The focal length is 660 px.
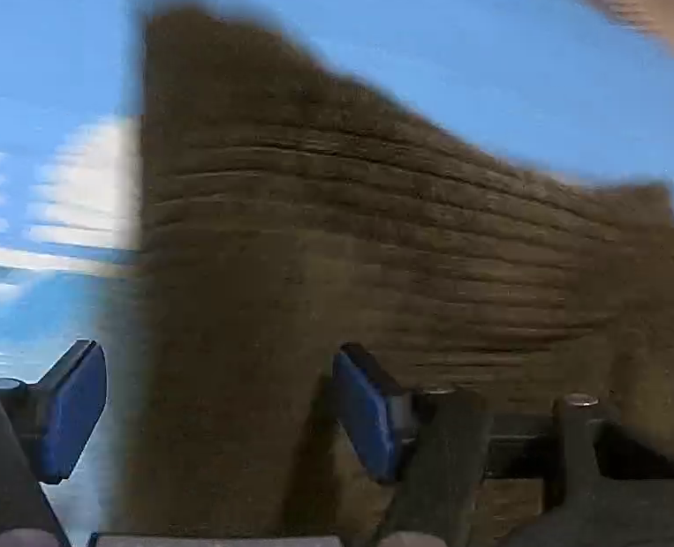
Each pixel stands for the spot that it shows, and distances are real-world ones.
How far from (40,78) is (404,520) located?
379 mm

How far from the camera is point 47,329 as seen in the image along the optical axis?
270 millimetres

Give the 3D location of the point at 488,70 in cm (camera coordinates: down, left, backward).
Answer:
(-20.2, -16.0, -64.3)

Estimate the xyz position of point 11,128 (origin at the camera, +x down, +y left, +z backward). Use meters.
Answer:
(-0.079, 0.179, -0.330)

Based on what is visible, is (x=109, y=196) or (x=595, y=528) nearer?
(x=595, y=528)

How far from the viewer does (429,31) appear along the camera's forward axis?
645 mm

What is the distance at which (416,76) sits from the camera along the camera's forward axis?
22.20 inches

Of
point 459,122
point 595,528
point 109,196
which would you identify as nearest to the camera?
point 595,528

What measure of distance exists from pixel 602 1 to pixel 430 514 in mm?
1250

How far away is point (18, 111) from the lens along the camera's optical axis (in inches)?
13.34

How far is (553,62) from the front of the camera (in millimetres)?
746

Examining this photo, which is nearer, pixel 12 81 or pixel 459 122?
pixel 12 81

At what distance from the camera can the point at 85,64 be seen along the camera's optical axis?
390 mm

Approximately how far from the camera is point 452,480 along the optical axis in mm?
79

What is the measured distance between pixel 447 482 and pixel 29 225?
0.908ft

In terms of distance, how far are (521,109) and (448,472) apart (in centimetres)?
58.6

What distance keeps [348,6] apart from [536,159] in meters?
0.23

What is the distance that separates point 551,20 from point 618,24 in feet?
0.91

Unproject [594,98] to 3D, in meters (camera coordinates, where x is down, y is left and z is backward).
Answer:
(-0.198, -0.314, -0.732)

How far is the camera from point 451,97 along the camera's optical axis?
56.8 cm

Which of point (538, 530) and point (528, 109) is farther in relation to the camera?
point (528, 109)

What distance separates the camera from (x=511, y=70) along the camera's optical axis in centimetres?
67.3

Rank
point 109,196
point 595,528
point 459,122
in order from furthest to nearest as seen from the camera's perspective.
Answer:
point 459,122, point 109,196, point 595,528
